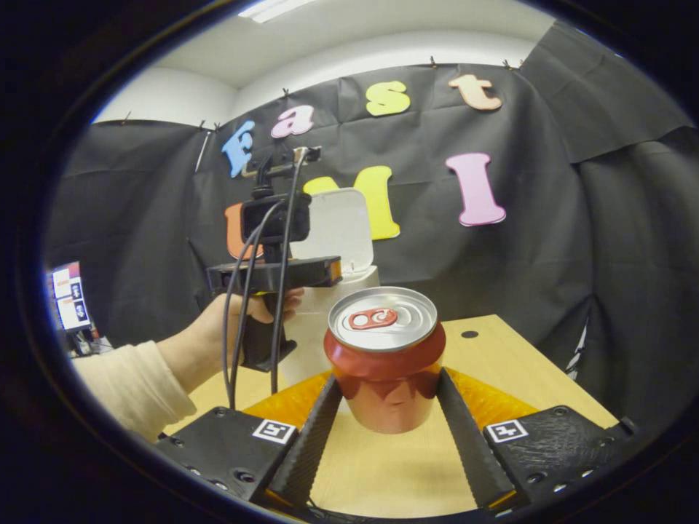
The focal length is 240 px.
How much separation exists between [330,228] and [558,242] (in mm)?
742

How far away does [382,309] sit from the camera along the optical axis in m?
0.11

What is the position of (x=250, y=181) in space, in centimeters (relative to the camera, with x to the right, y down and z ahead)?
(-47.8, -42.1, 96.9)

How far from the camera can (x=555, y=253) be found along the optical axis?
565mm

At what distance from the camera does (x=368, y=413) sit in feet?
0.36

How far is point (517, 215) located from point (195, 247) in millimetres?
1439

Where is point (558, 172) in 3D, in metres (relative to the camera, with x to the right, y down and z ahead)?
(0.712, -0.388, 0.516)

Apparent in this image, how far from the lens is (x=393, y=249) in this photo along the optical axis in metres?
0.78

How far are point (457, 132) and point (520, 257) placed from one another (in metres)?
0.56

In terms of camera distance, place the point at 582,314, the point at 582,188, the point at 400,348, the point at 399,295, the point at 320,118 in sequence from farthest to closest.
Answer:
the point at 320,118, the point at 582,314, the point at 582,188, the point at 399,295, the point at 400,348

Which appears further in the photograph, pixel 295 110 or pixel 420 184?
pixel 295 110

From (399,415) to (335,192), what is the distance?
1.520 feet

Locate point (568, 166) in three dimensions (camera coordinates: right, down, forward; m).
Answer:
(0.756, -0.423, 0.489)

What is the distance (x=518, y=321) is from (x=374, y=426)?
790mm

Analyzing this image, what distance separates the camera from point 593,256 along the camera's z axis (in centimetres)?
48.5

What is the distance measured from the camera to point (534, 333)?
24.19 inches

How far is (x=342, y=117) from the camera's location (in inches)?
32.79

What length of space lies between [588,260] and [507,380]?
0.63 meters

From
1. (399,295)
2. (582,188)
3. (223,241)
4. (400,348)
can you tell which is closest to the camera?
(400,348)

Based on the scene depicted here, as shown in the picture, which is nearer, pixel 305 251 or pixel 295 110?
pixel 305 251

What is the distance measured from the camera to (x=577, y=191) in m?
0.49

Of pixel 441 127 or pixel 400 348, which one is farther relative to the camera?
pixel 441 127

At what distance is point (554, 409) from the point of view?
45mm
